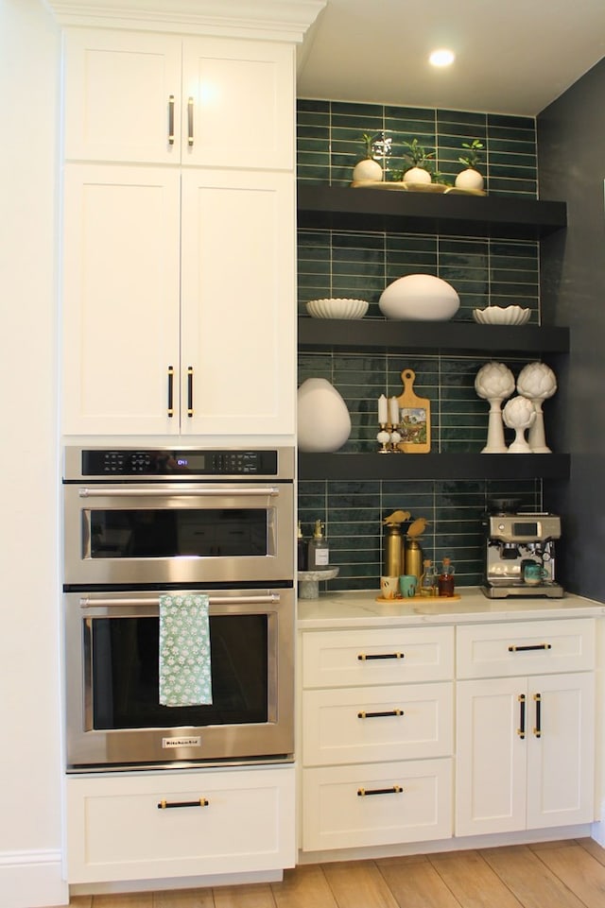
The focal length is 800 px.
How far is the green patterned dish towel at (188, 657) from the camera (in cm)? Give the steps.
Endpoints: (185, 592), (185, 707)
True size ≈ 34.6 cm
Size in pixels = 707 − 592 = 115 px
Depth = focal length × true size ÷ size in pixels = 800 × 34.6 ÷ 115 = 240.7 cm
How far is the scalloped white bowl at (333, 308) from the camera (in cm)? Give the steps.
Endpoints: (305, 307), (368, 310)
True size ≈ 22.8 cm
Size in pixels = √((368 − 305)² + (310 − 307)²) = 63 px
Depth = focal length × true size ÷ size in pixels = 800 × 22.8 ÷ 63 = 289.5 cm
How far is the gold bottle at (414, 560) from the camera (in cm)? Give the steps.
Endpoints: (417, 539), (417, 580)
True size ≈ 15.3 cm
Size in pixels = 580 − 539 = 41 px
Depth = focal length × true size ÷ size in pixels = 800 × 15.3 ÷ 41 = 298.5 cm
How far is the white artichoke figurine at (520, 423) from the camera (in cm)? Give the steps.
Endpoints: (519, 395), (519, 453)
True size ≈ 22.3 cm
Size in pixels = 453 − 395 = 58 px
Depth = focal length × true size ÷ size in pixels = 800 × 22.3 ÷ 58 = 307.6 cm
